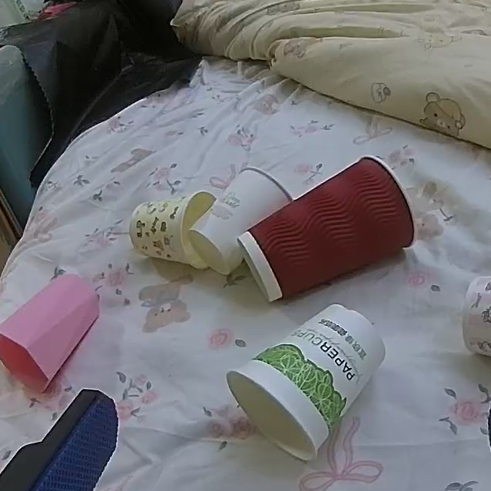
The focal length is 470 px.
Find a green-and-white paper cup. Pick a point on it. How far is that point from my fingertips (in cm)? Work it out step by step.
Where the fingertips would meet: pixel (305, 391), depth ≈ 12.9 cm
Green-and-white paper cup: pixel (310, 377), depth ≈ 25.7 cm
Ahead = object depth - fingertip depth = 25.7 - 12.9 = 12.8 cm
Right of the fingertips ≈ 0.4 cm
Down from the fingertips ≈ 2.8 cm
Distance = √(ahead² + right² + down²) = √(12.8² + 0.4² + 2.8²) = 13.1 cm
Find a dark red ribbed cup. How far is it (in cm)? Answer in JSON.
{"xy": [329, 230], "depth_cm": 35.9}
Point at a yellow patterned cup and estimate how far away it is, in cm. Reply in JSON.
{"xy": [163, 227], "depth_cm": 40.3}
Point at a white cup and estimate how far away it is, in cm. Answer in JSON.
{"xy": [237, 230], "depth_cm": 39.3}
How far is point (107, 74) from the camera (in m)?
0.88
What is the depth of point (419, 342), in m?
0.33
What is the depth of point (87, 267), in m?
0.45
